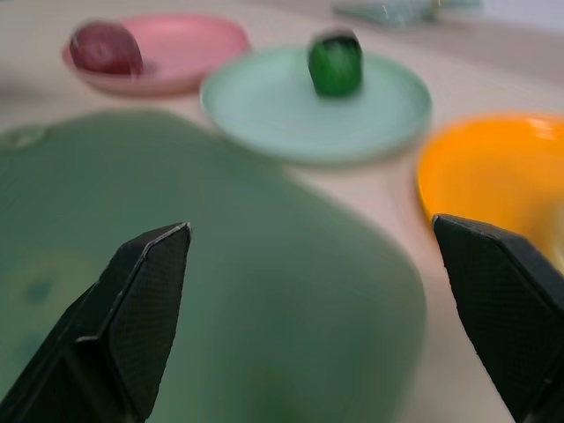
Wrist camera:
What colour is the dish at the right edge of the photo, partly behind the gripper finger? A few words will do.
Bright orange-yellow
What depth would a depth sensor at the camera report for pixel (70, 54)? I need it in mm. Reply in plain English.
It's roughly 326 mm from the lens.
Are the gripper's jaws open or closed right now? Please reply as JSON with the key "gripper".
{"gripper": "open"}
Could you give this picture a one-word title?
Plates
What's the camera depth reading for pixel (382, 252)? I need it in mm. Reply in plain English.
Approximately 200 mm.
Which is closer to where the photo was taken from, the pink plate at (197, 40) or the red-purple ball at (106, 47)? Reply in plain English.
I'd say the red-purple ball.
